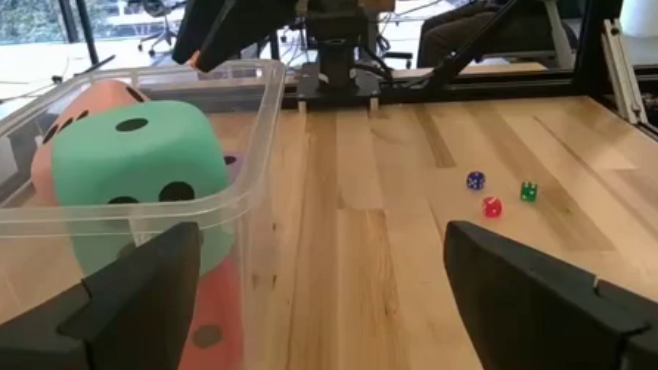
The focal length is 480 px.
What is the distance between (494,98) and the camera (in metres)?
0.727

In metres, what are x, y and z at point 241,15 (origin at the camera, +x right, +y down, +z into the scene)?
(-0.064, -0.124, 0.337)

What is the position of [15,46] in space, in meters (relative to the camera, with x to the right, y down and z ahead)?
(-2.932, -1.294, 4.126)

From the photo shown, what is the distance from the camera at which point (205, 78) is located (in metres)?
0.408

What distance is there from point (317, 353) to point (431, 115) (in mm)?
445

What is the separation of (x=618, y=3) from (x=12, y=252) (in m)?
0.752

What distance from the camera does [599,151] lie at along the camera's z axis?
559 millimetres

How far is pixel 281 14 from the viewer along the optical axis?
34.7 cm

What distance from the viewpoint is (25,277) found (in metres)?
0.214

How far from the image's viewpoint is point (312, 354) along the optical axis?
12.46 inches

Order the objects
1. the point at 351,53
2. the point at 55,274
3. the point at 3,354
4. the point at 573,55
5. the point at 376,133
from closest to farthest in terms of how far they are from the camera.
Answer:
1. the point at 3,354
2. the point at 55,274
3. the point at 376,133
4. the point at 351,53
5. the point at 573,55

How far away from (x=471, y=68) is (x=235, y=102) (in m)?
0.514

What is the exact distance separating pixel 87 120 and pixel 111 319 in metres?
0.214

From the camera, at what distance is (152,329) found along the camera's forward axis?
75 millimetres

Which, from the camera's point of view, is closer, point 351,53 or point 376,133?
point 376,133

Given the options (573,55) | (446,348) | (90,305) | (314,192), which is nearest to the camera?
(90,305)

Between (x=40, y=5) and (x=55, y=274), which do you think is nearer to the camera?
(x=55, y=274)

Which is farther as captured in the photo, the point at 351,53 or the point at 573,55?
the point at 573,55

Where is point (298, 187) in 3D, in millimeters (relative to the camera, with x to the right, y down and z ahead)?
(-34, 3, 515)

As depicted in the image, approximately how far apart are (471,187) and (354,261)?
6.63 inches

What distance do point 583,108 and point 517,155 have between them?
0.618 feet

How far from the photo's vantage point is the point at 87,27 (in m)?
3.868

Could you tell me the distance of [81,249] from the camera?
202mm
